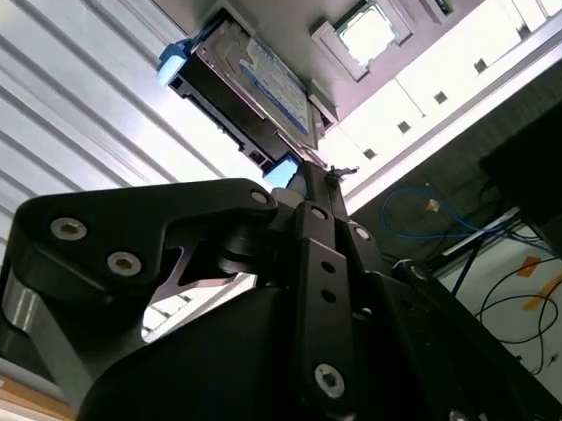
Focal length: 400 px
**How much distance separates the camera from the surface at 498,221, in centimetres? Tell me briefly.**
It's 110.2 centimeters away.

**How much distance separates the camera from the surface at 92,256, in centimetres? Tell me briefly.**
It's 7.2 centimeters away.

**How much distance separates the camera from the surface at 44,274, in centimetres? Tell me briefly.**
It's 7.0 centimeters away.

